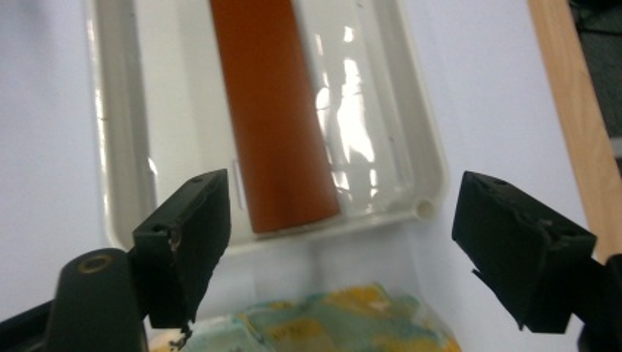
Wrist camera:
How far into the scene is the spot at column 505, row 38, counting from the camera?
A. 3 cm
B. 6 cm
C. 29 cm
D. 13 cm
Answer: C.
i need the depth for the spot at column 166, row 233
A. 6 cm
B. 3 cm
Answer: A.
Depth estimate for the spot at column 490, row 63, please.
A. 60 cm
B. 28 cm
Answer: B.
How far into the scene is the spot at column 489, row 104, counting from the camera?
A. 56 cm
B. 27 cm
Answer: B.
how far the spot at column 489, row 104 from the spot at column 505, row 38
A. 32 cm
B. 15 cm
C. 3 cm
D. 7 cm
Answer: D.
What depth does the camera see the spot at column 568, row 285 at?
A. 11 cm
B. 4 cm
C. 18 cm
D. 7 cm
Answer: D.
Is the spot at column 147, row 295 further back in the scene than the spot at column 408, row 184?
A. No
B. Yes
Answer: A.
